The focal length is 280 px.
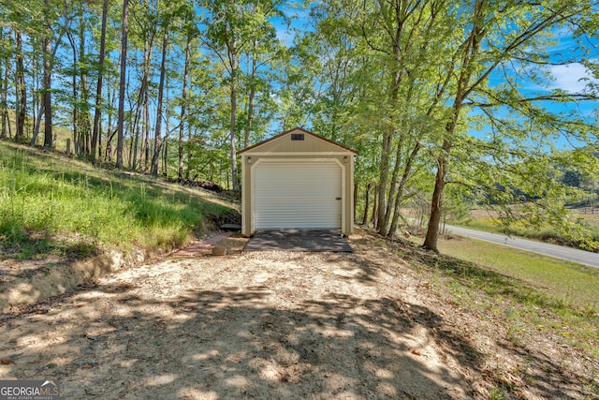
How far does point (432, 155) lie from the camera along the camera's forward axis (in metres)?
8.27

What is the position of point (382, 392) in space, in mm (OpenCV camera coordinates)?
(603, 1404, 2016)

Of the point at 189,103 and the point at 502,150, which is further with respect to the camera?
the point at 189,103

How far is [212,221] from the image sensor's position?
830 cm

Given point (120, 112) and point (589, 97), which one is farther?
point (120, 112)

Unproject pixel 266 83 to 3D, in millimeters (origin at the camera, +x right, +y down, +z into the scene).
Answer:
(-1567, -5475, 13062)

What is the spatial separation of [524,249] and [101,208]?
26268mm

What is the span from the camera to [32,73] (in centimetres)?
1185

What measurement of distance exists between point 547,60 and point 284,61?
34.2ft

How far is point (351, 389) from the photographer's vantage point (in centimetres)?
202

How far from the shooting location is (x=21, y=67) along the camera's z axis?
11336 millimetres

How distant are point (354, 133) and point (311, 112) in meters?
6.70

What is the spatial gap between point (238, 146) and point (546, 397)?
58.0 ft

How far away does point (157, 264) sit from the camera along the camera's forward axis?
4.57 m

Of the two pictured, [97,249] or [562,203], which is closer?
[97,249]

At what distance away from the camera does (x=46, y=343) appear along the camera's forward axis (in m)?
2.12

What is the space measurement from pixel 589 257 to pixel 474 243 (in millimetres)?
7022

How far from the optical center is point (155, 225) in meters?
5.48

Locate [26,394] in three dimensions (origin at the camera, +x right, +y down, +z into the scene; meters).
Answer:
(-1.71, 1.22, 1.73)

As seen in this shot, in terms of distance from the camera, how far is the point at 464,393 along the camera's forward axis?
7.12ft

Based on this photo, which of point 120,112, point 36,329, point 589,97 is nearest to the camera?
point 36,329

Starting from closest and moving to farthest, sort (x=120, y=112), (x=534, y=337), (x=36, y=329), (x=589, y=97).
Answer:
(x=36, y=329) < (x=534, y=337) < (x=589, y=97) < (x=120, y=112)

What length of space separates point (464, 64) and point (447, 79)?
570 millimetres
